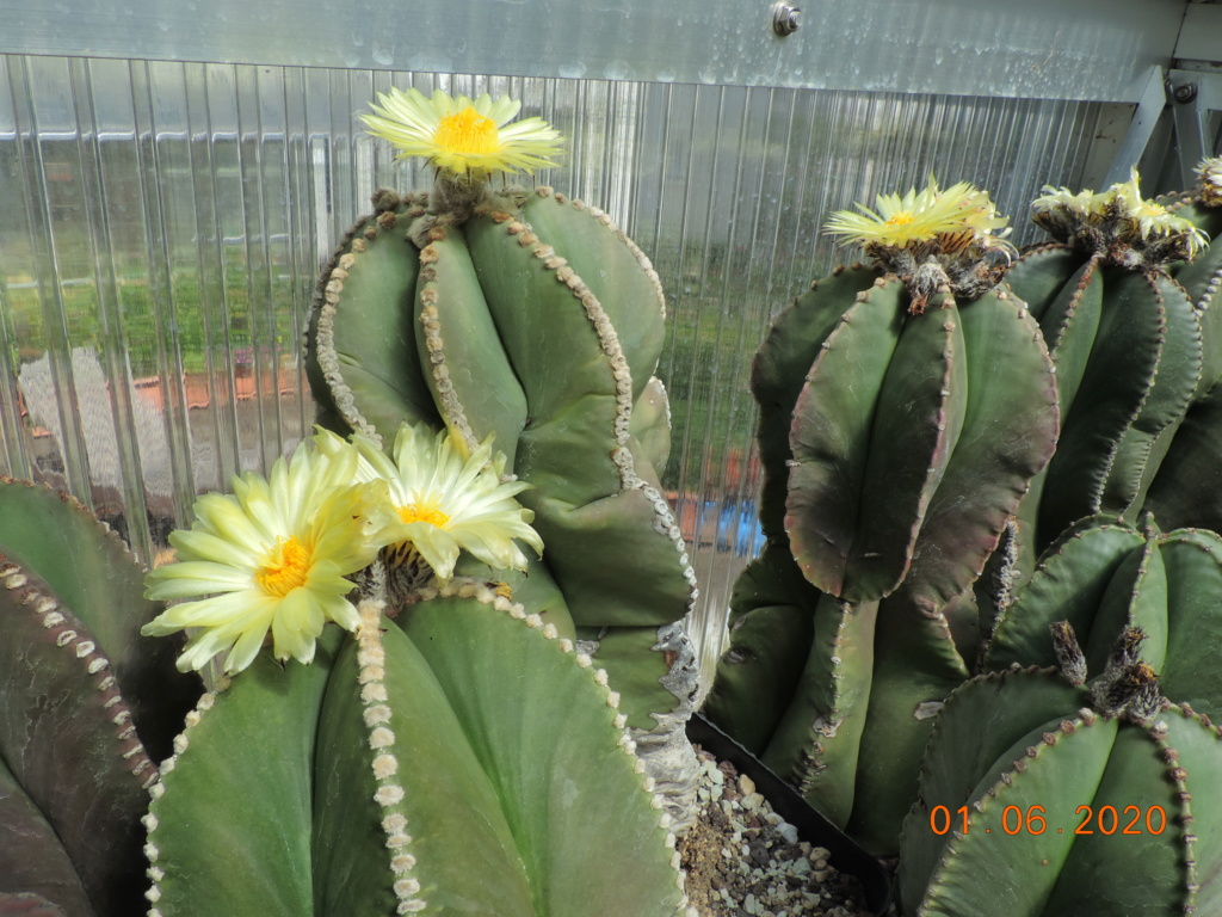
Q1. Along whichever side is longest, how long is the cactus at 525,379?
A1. roughly 21.9 cm

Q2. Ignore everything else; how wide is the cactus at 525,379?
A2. roughly 10.1 cm

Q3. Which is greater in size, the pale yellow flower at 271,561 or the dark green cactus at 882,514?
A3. the dark green cactus

